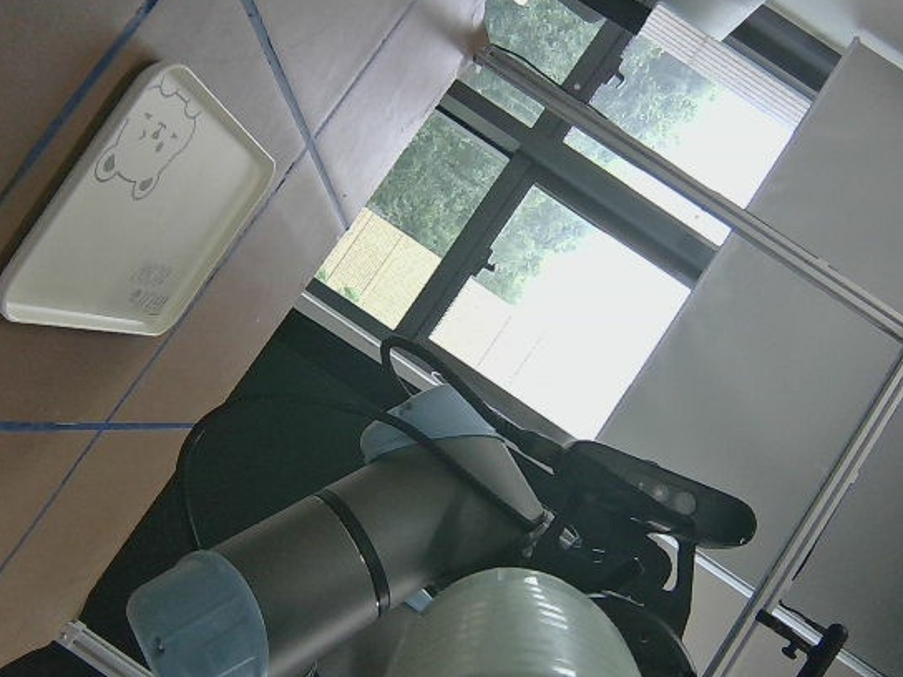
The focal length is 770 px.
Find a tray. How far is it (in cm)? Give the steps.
Pixel: (171, 178)
Endpoints: (67, 326), (222, 107)
Apparent size = √((222 − 67)² + (326 − 107)²) = 268 px
Real size ≈ 22.4 cm
Depth = focal length × real size ÷ apparent size = 770 × 22.4 ÷ 268 = 64.4 cm
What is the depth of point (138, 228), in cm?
65.7
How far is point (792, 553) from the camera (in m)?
1.236
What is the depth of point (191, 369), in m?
1.013
